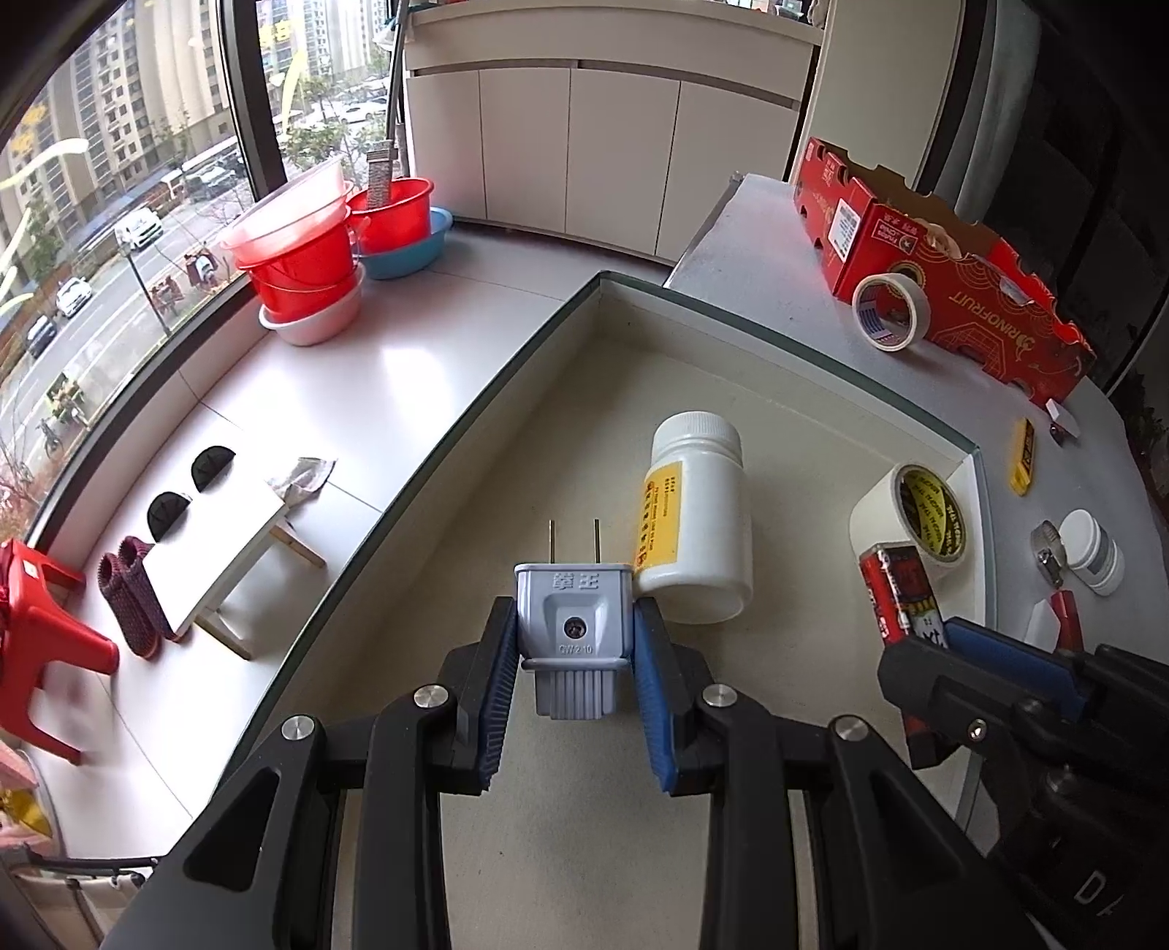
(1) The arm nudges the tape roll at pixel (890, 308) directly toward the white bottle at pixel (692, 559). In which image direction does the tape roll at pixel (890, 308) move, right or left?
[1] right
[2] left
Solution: [2] left
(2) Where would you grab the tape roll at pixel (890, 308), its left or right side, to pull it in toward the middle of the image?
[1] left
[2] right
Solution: [1] left
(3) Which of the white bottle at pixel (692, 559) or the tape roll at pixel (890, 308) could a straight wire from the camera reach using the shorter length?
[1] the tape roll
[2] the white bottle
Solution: [2] the white bottle
